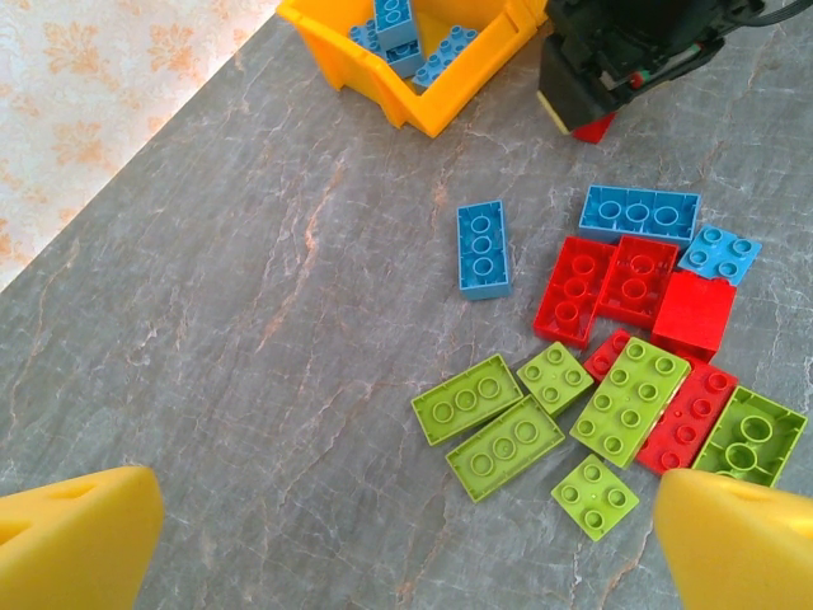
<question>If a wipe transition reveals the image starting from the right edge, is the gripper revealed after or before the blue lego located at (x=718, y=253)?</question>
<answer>after</answer>
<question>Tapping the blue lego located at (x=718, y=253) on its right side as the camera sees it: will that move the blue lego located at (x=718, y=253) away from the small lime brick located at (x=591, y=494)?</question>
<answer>no</answer>
